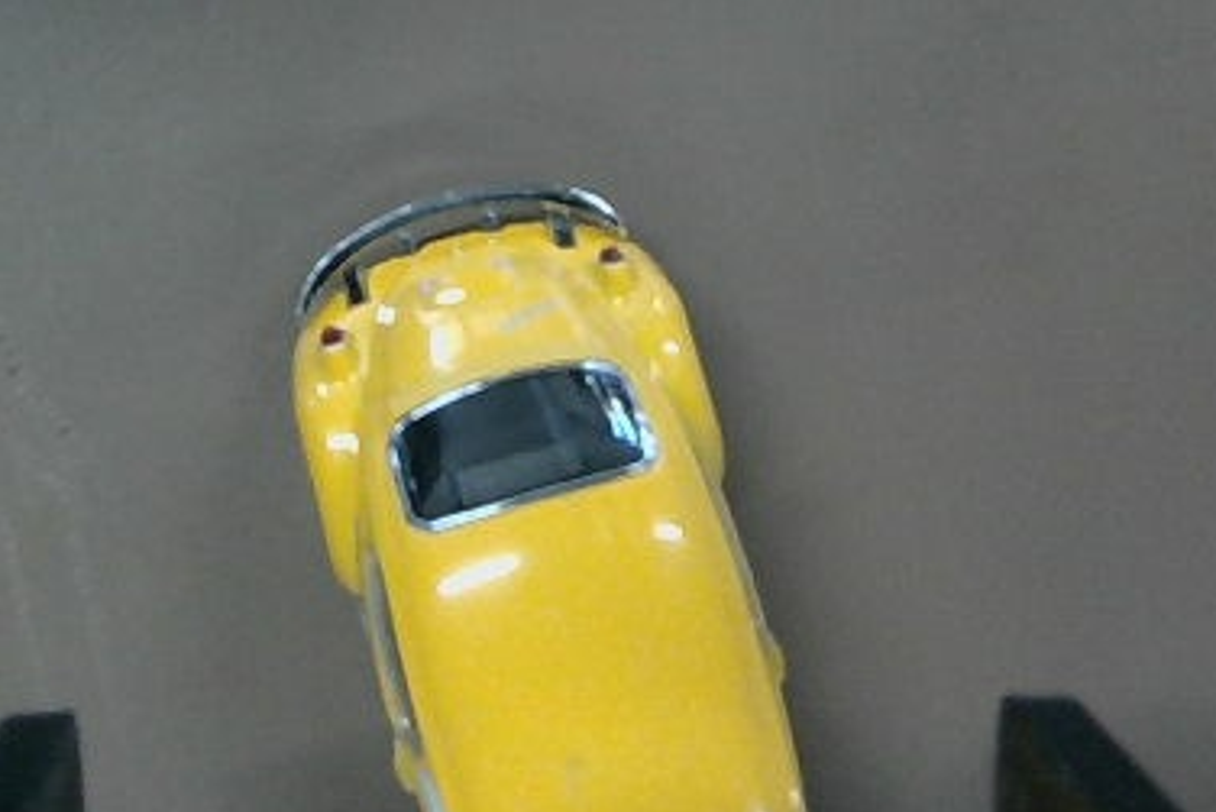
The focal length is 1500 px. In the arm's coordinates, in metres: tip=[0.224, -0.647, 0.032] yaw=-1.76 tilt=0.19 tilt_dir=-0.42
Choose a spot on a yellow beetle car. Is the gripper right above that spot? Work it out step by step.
Yellow beetle car: pixel (554, 625)
Spot straight below the gripper: (527, 742)
Error right in the image ~ 0.002 m
Error up in the image ~ 0.014 m
Image right, in the arm's axes = (cos(yaw), sin(yaw)) = (cos(-1.76), sin(-1.76)) = (-0.188, -0.982)
Image up, in the arm's axes = (-sin(yaw), cos(yaw)) = (0.982, -0.188)
Move = error right * image right + error up * image up = 0.002 * (-0.188, -0.982) + 0.014 * (0.982, -0.188) = (0.013, -0.005) m
New position = tip + move = (0.224, -0.647) + (0.013, -0.005) = (0.237, -0.652) m
Length of the move = sqrt(0.013**2 + (-0.005)**2) = 0.014 m
Lined up (within 0.02 m)? 0.014 < 0.02, so yes
